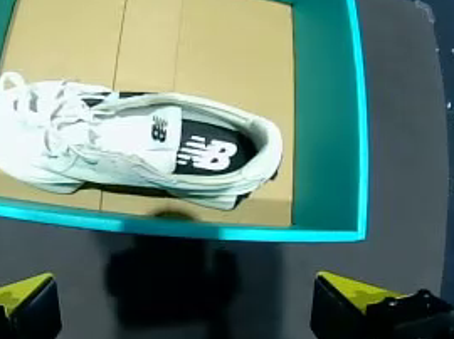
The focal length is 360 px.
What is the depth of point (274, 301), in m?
0.376
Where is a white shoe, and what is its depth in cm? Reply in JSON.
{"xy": [120, 145], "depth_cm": 27.9}
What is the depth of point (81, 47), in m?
0.384
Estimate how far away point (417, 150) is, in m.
0.431
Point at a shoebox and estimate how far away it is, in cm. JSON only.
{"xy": [322, 86], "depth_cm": 34.0}
